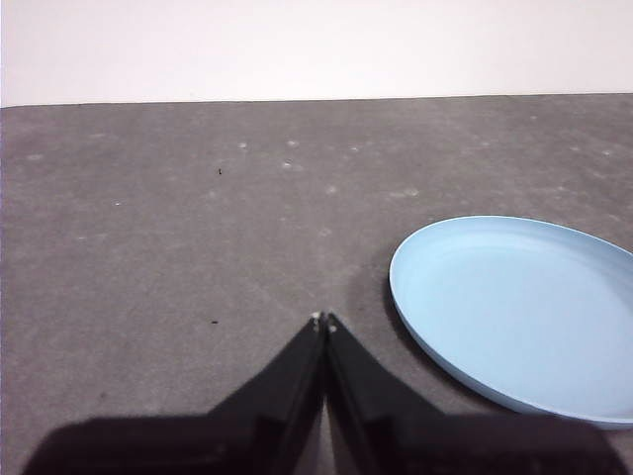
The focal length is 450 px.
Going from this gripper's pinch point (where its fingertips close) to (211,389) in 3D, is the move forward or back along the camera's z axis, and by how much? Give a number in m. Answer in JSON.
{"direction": "forward", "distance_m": 0.123}

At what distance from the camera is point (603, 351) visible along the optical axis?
28.4 cm

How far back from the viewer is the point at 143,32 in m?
0.671

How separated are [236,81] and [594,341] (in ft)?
2.070

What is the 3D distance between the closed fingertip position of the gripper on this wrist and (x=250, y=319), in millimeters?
182

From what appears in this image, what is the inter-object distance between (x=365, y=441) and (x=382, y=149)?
0.535m

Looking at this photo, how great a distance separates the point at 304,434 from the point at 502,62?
850 mm

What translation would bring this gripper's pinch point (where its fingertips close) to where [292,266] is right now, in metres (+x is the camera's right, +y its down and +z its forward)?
(-0.026, -0.004, 0.226)

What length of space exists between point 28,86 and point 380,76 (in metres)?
0.552

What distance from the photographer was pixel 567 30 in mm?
783

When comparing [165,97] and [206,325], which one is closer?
[206,325]

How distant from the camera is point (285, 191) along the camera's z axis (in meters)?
0.472

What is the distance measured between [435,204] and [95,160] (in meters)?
0.387

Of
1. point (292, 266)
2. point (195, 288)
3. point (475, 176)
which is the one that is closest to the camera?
point (195, 288)

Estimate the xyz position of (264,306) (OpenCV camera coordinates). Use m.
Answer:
(-0.042, 0.048, 0.317)

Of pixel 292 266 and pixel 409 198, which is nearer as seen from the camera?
pixel 292 266

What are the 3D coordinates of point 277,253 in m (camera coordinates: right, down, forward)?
(-0.039, 0.013, 0.373)

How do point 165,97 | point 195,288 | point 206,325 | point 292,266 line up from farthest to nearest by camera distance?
point 165,97
point 292,266
point 195,288
point 206,325

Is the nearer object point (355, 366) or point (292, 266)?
point (355, 366)

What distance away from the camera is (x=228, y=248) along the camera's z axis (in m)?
0.376

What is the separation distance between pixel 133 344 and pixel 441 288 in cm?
21.5

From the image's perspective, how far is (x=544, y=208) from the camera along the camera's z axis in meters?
0.460

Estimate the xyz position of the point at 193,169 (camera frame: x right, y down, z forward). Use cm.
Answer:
(-14.8, -7.8, 50.9)

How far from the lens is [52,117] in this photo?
642 mm

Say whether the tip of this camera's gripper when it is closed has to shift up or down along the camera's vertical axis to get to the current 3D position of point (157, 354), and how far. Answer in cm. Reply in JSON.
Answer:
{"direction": "down", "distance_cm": 4.4}

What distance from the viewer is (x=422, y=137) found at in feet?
2.054

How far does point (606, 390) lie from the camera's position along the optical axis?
25.8 centimetres
